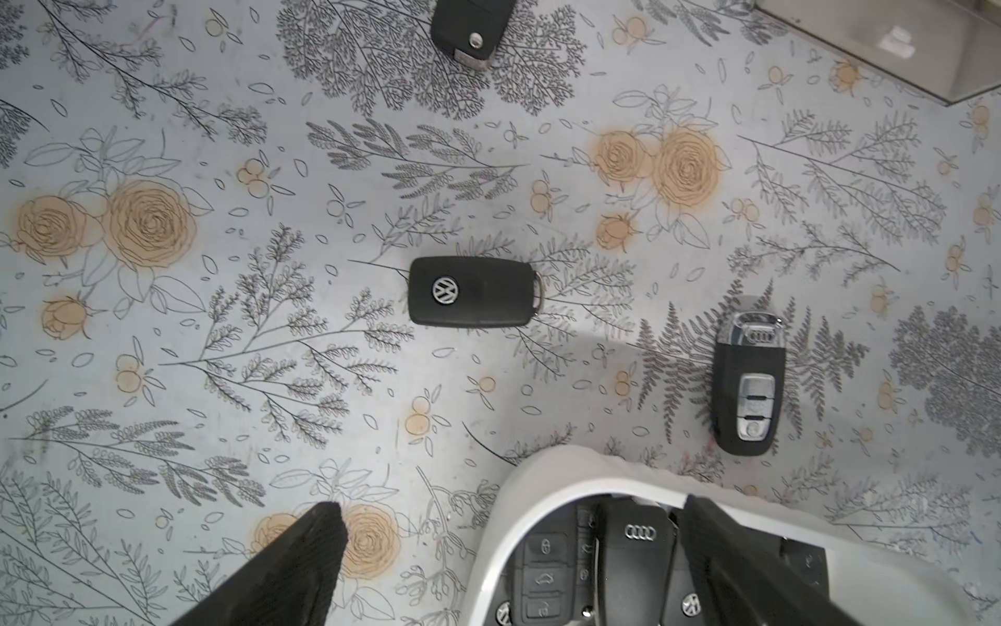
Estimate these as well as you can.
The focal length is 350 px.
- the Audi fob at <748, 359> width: 39 mm
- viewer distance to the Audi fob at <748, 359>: 198 mm
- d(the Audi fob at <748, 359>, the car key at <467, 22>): 220 mm
